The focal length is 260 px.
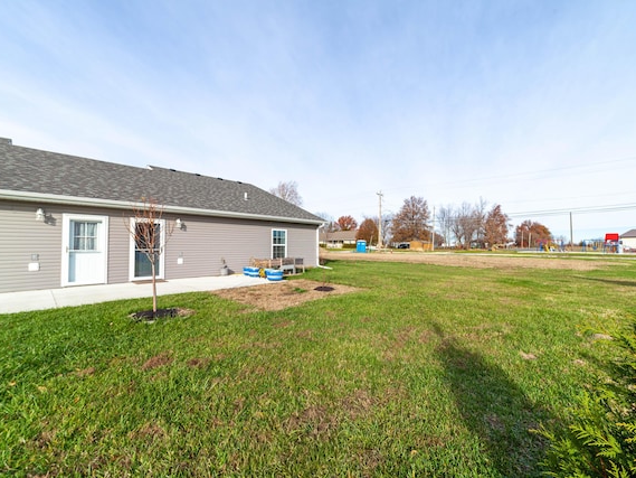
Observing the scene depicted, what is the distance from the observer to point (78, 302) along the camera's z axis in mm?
6614

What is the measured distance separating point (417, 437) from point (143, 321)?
5.09 metres

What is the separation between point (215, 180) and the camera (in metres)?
15.5

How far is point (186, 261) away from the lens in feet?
36.0

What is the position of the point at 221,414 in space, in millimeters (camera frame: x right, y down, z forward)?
(-912, 1694, 2522)

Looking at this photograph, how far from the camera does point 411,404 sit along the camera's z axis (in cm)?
261

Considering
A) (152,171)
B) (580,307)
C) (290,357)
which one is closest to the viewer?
(290,357)

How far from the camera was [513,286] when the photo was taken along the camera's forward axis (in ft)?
32.6

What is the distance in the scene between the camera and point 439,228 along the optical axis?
190 ft

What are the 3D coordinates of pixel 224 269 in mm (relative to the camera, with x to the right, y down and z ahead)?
(-4162, 1384, 11799)

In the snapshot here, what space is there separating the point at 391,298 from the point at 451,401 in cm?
484

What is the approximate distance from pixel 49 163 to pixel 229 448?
1278 cm

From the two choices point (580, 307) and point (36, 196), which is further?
point (36, 196)

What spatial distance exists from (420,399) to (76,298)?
28.3ft

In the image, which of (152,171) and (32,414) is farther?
(152,171)

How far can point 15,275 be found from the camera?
795 centimetres

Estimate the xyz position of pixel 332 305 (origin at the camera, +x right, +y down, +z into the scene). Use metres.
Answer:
(0.40, 1.71, 6.61)

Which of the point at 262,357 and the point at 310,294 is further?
the point at 310,294

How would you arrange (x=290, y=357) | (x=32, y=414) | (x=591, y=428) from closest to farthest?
(x=591, y=428)
(x=32, y=414)
(x=290, y=357)

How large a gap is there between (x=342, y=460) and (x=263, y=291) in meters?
6.72

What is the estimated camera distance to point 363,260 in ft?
75.6

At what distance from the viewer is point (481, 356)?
3.69m

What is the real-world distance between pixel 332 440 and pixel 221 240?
10.9 m
